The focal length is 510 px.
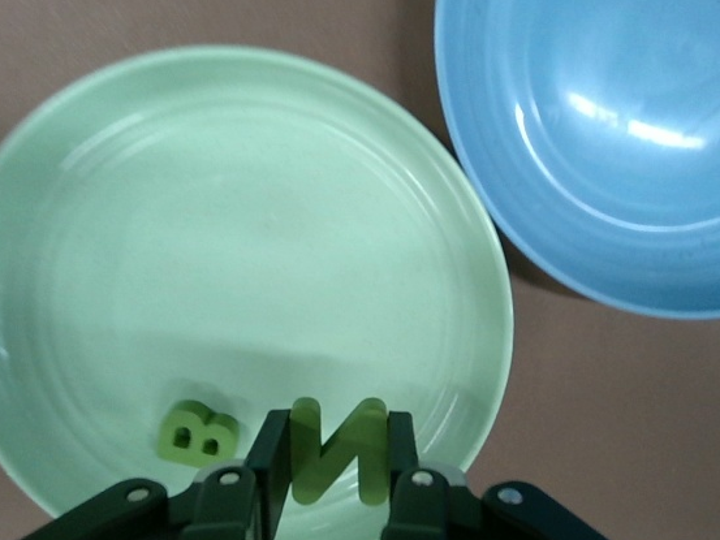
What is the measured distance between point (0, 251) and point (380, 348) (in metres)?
0.14

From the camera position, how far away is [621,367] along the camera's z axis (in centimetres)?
21.1

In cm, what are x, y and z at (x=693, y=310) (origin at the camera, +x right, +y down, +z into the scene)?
(12.0, 1.4, 17.7)

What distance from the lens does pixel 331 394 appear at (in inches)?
8.12

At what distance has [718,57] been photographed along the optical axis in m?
0.18

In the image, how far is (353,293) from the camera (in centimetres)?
19.8

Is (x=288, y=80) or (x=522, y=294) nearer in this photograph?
(x=288, y=80)

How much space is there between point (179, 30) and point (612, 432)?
0.24 m

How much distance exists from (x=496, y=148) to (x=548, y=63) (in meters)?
0.04

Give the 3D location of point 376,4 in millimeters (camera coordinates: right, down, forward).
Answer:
(6, -96, 182)

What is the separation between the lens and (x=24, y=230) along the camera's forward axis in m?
0.18

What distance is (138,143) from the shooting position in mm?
182

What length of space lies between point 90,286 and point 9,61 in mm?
86

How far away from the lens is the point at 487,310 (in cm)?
18.0

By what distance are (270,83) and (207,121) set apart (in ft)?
0.09

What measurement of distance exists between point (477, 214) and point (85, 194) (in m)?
0.14

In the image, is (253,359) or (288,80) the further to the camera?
(253,359)

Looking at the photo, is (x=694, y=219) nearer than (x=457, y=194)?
No

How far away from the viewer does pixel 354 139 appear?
17.8cm

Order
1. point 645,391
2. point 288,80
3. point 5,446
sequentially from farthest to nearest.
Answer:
point 645,391, point 5,446, point 288,80

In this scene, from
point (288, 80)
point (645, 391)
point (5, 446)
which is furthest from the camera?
point (645, 391)

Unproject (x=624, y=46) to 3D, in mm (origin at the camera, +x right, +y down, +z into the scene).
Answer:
(96, -82, 180)

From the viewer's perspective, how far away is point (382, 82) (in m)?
0.19
